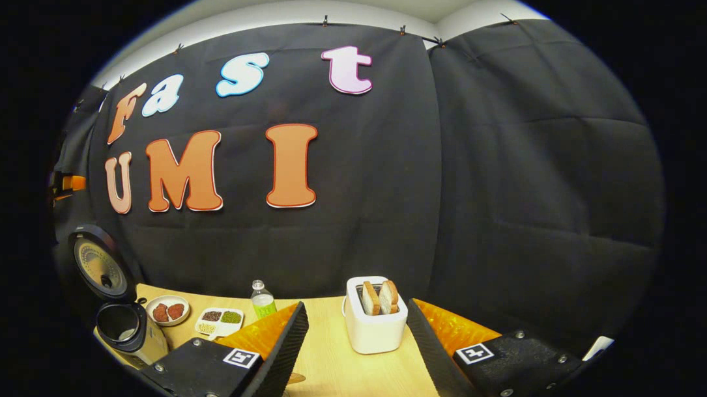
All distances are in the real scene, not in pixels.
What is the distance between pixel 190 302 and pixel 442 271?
1014 millimetres

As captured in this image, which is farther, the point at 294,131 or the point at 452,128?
the point at 452,128

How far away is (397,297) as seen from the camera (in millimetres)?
394

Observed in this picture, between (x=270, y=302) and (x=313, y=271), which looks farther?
(x=313, y=271)

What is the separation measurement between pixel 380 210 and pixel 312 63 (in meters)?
0.693

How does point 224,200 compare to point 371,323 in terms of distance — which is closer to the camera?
point 371,323

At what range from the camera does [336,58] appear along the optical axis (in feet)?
2.106

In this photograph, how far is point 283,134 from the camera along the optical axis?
2.090 feet

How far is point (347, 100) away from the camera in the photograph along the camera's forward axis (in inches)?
26.56

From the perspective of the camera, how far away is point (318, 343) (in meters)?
0.424

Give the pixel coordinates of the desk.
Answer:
(352,390)

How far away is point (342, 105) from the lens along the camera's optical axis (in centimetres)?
67.1

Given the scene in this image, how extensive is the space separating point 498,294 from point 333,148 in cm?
78.8

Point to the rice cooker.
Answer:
(130, 330)

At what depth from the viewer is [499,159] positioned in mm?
545

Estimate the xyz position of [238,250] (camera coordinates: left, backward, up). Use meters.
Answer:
(0.412, -0.640, -0.205)

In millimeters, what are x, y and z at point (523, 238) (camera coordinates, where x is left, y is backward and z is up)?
(-506, -455, -123)

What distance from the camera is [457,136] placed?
69.7 centimetres

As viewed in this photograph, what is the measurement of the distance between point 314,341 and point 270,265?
1.152 ft
